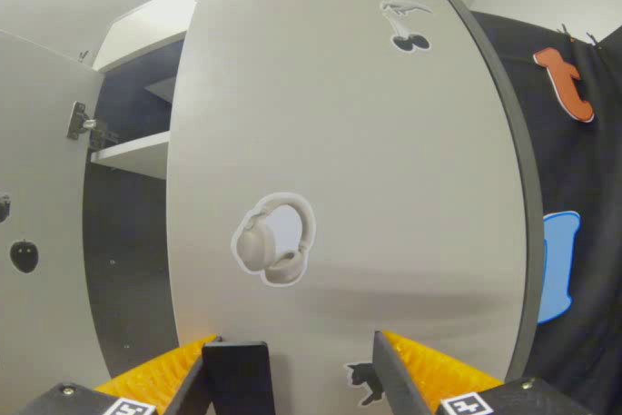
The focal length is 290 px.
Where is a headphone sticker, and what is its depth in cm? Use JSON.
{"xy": [272, 262], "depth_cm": 16.8}
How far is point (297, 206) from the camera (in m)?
0.17
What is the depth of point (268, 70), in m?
0.18
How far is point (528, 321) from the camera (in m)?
0.17
